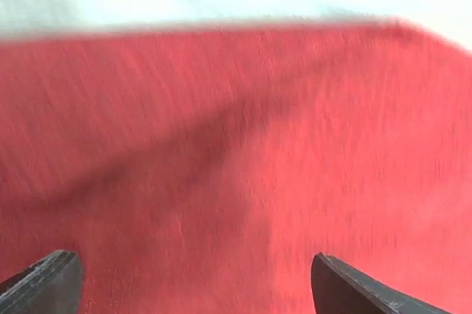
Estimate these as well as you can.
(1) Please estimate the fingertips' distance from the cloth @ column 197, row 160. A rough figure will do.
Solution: 0.04 m.
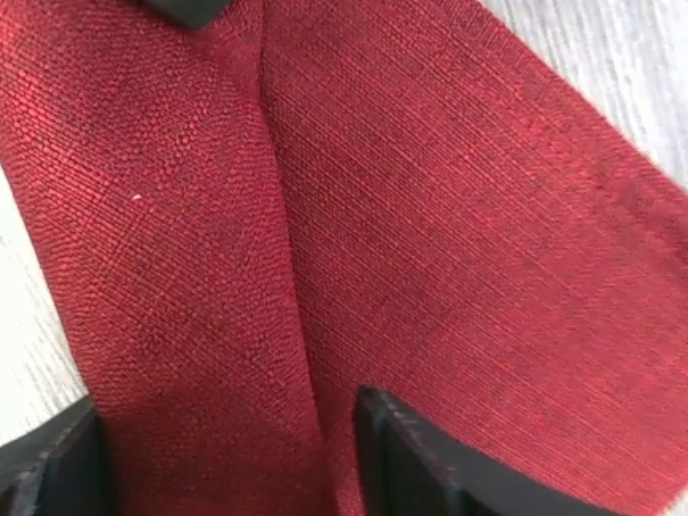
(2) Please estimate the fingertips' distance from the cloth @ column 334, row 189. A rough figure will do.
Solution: 0.06 m.
